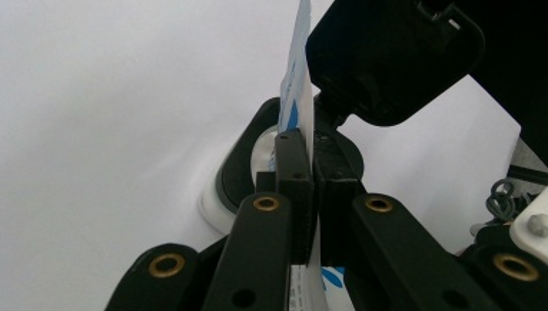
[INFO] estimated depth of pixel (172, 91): 245 millimeters
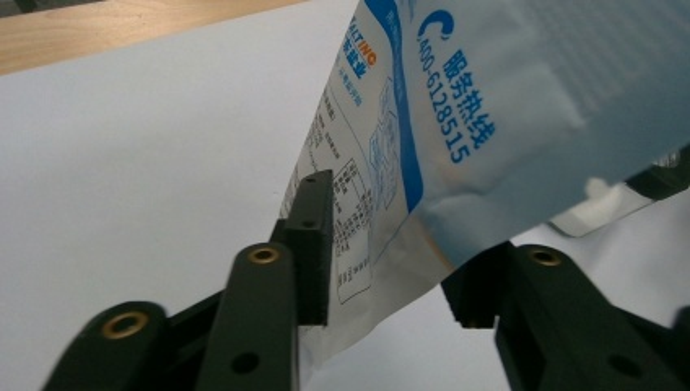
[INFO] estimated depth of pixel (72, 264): 175 millimeters
